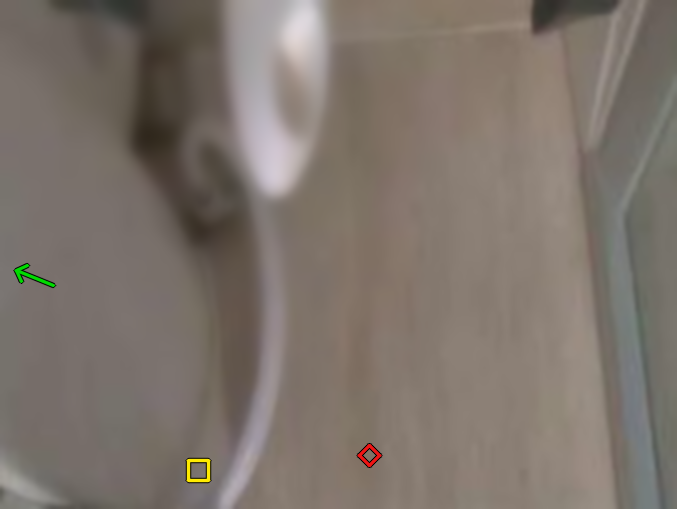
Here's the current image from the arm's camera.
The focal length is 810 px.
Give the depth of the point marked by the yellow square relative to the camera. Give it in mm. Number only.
527
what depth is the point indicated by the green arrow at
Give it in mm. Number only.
381
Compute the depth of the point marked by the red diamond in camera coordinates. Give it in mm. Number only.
702
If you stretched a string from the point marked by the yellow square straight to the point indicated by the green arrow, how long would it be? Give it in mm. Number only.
188
